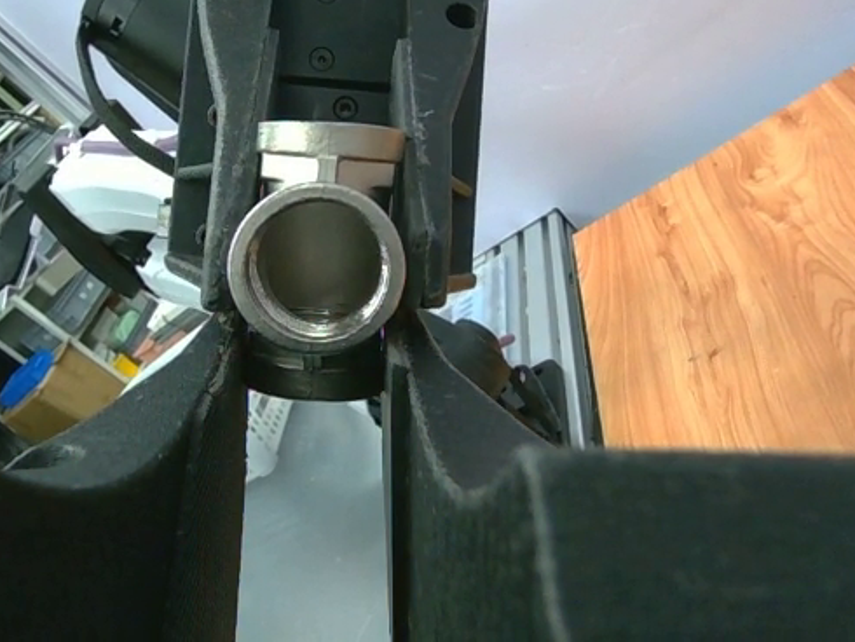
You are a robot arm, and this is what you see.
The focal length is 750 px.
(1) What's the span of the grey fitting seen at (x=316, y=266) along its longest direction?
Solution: About 4.0 centimetres
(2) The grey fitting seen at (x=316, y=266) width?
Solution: About 2.6 centimetres
